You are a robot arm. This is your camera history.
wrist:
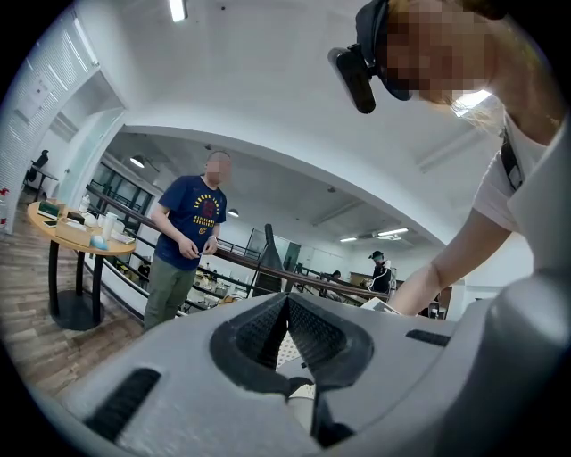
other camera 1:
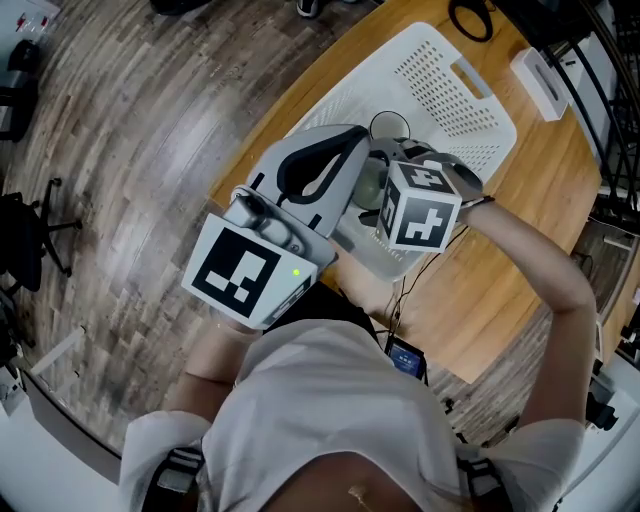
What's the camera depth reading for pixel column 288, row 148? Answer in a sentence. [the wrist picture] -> Its depth is about 138 cm.
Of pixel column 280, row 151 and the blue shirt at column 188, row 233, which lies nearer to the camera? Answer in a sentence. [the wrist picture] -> I'd say the blue shirt at column 188, row 233.
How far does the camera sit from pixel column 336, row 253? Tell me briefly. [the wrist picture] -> Depth: 622 cm.
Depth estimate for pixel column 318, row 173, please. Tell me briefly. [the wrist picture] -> About 148 cm from the camera.
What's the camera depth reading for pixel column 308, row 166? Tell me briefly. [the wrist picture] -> About 143 cm.
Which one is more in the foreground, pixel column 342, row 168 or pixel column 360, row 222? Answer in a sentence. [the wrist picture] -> That would be pixel column 342, row 168.
